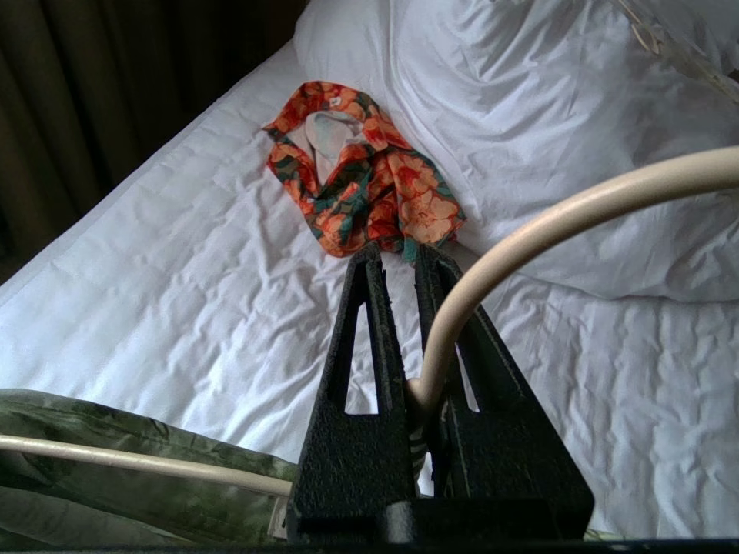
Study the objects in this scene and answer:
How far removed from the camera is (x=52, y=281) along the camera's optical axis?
724 millimetres

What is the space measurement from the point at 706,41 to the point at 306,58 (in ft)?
2.673

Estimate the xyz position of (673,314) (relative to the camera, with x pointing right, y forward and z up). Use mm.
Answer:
(515, 844, -63)

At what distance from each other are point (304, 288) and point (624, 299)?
0.542m

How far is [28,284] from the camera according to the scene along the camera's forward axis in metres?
0.716

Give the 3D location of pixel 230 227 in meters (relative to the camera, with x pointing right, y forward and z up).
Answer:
(-0.234, 0.833, 0.083)

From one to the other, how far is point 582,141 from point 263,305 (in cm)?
53.5

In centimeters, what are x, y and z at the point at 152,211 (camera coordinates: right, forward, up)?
(-36.3, 82.7, 10.9)

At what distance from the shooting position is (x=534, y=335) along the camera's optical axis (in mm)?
785

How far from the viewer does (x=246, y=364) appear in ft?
2.252

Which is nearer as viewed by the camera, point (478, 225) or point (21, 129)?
point (478, 225)

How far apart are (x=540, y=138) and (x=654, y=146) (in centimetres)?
17.5

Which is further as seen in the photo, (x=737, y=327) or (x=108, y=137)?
(x=108, y=137)

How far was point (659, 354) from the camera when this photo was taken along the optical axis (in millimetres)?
793

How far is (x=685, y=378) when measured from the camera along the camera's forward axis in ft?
2.522

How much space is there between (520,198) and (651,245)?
0.699ft

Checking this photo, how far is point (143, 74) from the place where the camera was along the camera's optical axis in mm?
1562

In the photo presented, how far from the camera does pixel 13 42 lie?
1.206 meters

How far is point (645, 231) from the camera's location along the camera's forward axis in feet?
2.518

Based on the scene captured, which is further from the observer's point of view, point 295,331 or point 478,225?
point 478,225

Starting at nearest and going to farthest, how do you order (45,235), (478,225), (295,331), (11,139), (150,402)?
(150,402), (295,331), (478,225), (11,139), (45,235)

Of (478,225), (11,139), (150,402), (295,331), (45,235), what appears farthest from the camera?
(45,235)

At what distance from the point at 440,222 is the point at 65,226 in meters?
1.245
